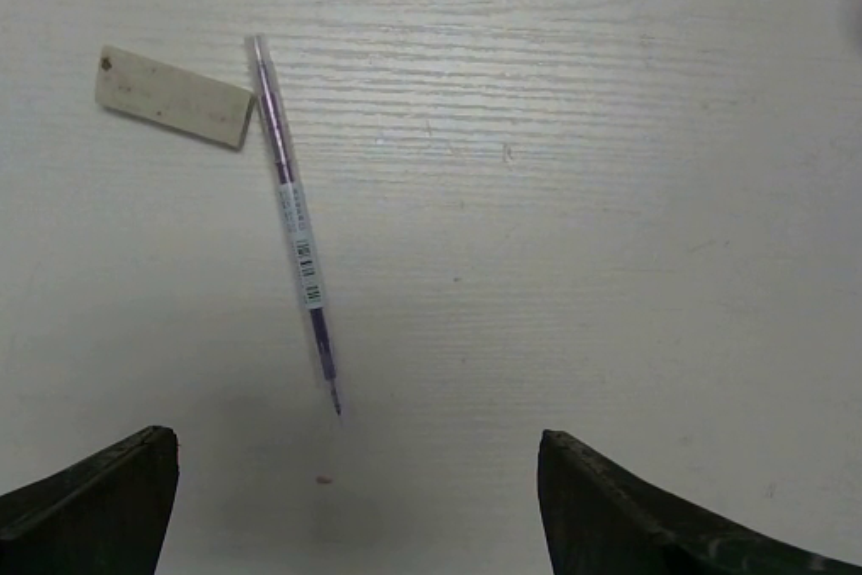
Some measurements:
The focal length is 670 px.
[INFO] the small cream block lateral displacement from the gripper axis: left 6.7 centimeters
[INFO] the small cream block forward separation from the fingertips along the approach axis: 14.3 centimeters
